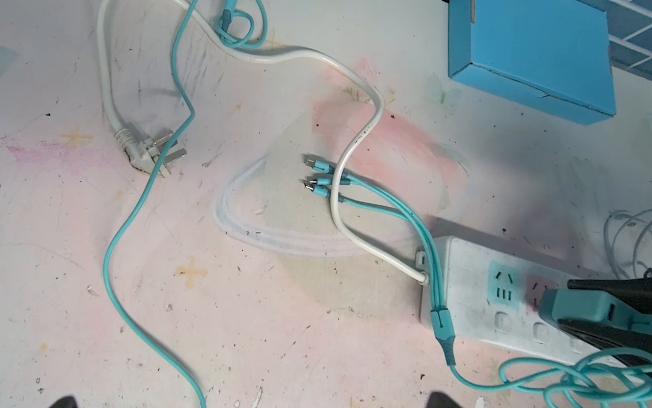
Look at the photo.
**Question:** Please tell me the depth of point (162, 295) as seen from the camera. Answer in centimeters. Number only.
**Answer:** 24.5

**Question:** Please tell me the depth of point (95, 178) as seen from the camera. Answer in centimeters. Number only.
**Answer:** 23.7

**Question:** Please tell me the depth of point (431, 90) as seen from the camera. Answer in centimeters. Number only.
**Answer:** 40.0

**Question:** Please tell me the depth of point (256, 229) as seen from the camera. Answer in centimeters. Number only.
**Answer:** 28.6

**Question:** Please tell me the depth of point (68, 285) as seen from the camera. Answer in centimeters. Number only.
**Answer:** 21.7

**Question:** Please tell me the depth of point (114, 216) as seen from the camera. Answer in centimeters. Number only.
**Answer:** 23.8

